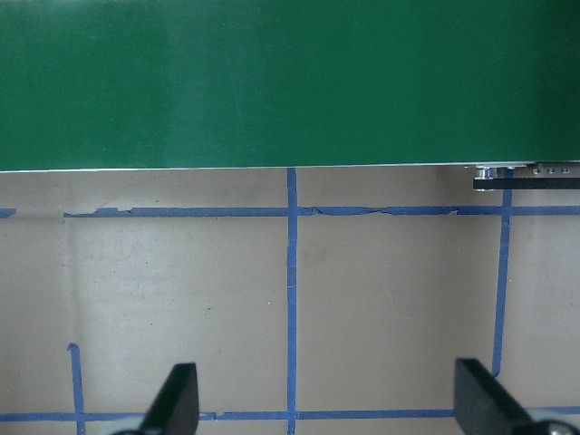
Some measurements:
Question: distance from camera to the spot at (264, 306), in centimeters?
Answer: ~47.9 cm.

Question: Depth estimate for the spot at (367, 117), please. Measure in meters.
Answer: ~0.380 m.

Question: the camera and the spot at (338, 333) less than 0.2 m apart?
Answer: Nope.

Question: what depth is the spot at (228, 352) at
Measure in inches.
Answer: ~19.1 in.

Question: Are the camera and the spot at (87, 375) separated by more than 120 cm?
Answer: Nope.

